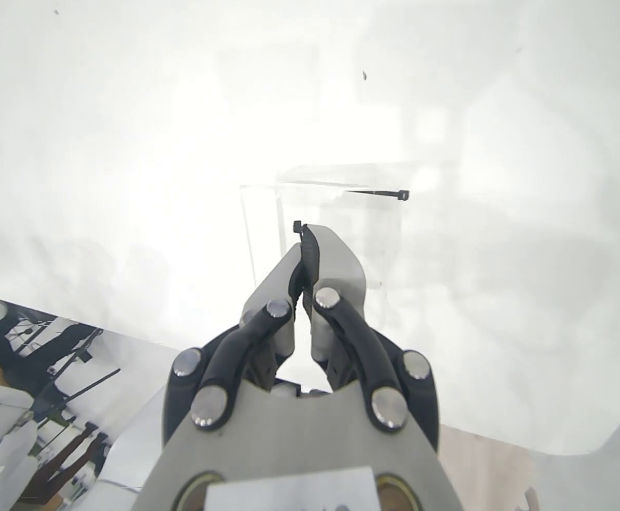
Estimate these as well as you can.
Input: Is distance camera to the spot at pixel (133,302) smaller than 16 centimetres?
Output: No
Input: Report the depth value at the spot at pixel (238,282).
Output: The camera sees the spot at pixel (238,282) at a depth of 23.1 centimetres.
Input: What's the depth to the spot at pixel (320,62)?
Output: The spot at pixel (320,62) lies at roughly 12.9 centimetres from the camera.
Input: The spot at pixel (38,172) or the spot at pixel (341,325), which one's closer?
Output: Of the spot at pixel (341,325) and the spot at pixel (38,172), the camera is closer to the spot at pixel (341,325).
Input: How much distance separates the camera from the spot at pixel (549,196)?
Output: The spot at pixel (549,196) has a depth from the camera of 12.1 centimetres.
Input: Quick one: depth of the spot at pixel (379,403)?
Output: Seen from the camera, the spot at pixel (379,403) lies at a depth of 6.1 centimetres.
